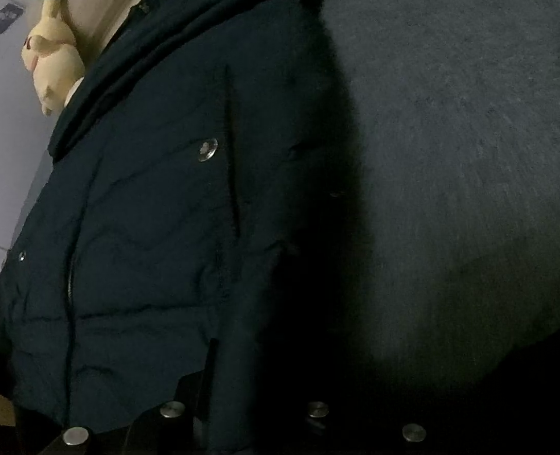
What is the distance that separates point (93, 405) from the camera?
14.4 centimetres

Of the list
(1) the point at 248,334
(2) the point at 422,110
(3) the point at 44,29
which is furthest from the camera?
(3) the point at 44,29

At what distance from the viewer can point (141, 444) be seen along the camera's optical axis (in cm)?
5.8

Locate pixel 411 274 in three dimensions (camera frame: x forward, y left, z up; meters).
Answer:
(0.103, -0.046, -0.015)

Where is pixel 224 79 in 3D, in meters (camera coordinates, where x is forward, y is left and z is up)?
(0.187, 0.033, 0.097)

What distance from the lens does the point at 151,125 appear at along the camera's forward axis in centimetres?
22.0

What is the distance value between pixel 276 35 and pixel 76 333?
244mm

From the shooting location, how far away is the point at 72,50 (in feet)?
1.929

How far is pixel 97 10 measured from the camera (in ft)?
1.818

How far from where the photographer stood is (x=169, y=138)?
0.197m

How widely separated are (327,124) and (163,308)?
0.118 meters

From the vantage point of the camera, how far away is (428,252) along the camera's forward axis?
0.332ft

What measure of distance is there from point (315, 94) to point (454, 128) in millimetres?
66

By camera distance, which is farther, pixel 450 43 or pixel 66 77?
pixel 66 77

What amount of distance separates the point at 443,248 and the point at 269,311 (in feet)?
0.205

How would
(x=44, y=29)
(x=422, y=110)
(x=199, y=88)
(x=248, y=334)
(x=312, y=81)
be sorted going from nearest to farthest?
(x=248, y=334)
(x=422, y=110)
(x=312, y=81)
(x=199, y=88)
(x=44, y=29)

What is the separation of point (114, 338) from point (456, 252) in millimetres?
178

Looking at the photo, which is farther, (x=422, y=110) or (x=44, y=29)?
(x=44, y=29)

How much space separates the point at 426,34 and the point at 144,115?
0.215 metres

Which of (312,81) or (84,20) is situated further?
(84,20)

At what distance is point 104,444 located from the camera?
59 mm

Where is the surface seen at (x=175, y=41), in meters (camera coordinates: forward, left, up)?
(0.241, 0.087, 0.173)

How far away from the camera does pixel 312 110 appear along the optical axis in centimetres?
13.6
